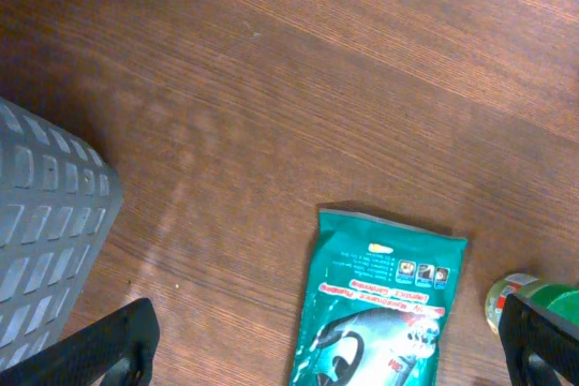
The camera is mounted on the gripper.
[request] Are my fingertips within 4.6in of the green-lidded jar?
[reply] No
[request] Work out how far left or right the green packet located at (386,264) is from the claw. Tell me briefly.
[reply] 2.0in right.
[request] Along the line the hand is pointing, how far ahead of the fingertips does the green packet lie? Tell me briefly.
[reply] Estimated 7.2in.
